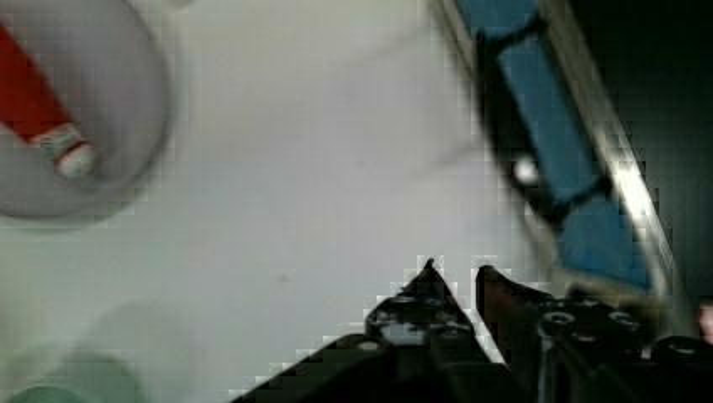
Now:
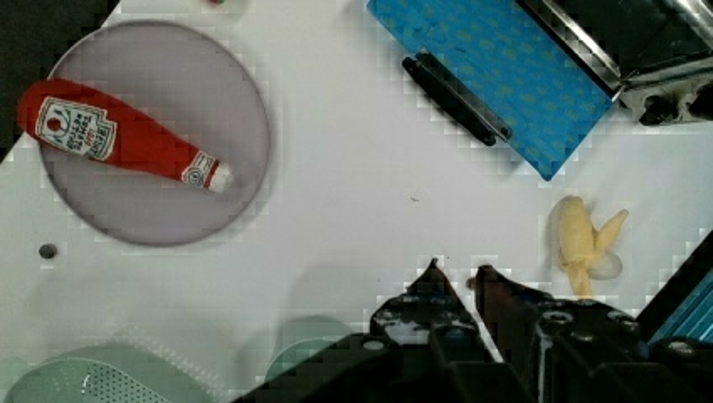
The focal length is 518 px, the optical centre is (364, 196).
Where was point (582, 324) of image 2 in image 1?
on the gripper
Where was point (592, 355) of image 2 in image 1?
on the gripper
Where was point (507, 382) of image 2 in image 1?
on the gripper
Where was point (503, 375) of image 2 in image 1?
on the gripper
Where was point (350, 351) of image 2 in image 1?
on the gripper
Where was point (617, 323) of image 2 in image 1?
on the gripper
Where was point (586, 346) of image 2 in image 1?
on the gripper
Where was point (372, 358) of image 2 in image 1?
on the gripper
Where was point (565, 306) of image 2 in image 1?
on the gripper
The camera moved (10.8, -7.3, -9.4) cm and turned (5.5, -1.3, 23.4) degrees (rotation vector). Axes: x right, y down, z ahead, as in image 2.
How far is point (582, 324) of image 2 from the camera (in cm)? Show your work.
Same point in image 1: it moves with the camera, so can't triangulate
Estimated depth ≈ 12.3 cm
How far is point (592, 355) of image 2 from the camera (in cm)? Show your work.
Same point in image 1: it moves with the camera, so can't triangulate
Estimated depth ≈ 10.7 cm
